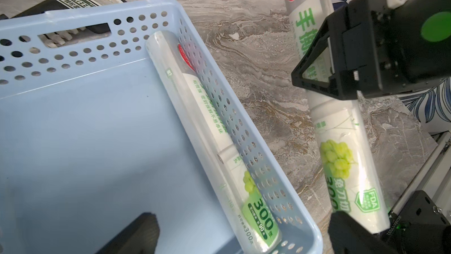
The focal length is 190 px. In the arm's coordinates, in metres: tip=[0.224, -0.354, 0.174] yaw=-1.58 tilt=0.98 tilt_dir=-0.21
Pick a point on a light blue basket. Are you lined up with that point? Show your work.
Light blue basket: pixel (88, 158)
Spot straight below the gripper: (207, 225)
Offset right in the image ≈ -0.146 m
Offset up in the image ≈ 0.066 m
Image right, in the arm's axes = (cos(yaw), sin(yaw)) = (cos(-1.58), sin(-1.58)) = (-0.009, -1.000)
Image up, in the arm's axes = (-sin(yaw), cos(yaw)) = (1.000, -0.009)
Move = offset right * image right + offset up * image up = -0.146 * (-0.009, -1.000) + 0.066 * (1.000, -0.009) = (0.067, 0.145) m
New position = tip + move = (0.224, -0.354) + (0.067, 0.145) = (0.291, -0.209) m
Length of the move = sqrt(0.067^2 + 0.145^2) = 0.160 m
Lined up (within 0.02 m)? 0.160 >= 0.02, so no
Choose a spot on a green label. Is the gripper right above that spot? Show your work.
Green label: pixel (369, 205)
Spot straight below the gripper: (207, 225)
Offset right in the image ≈ 0.136 m
Offset up in the image ≈ 0.015 m
Image right, in the arm's axes = (cos(yaw), sin(yaw)) = (cos(-1.58), sin(-1.58)) = (-0.009, -1.000)
Image up, in the arm's axes = (-sin(yaw), cos(yaw)) = (1.000, -0.009)
Move = offset right * image right + offset up * image up = 0.136 * (-0.009, -1.000) + 0.015 * (1.000, -0.009) = (0.014, -0.136) m
New position = tip + move = (0.224, -0.354) + (0.014, -0.136) = (0.238, -0.490) m
Length of the move = sqrt(0.014^2 + (-0.136)^2) = 0.137 m
Lined up (within 0.02 m)? 0.137 >= 0.02, so no
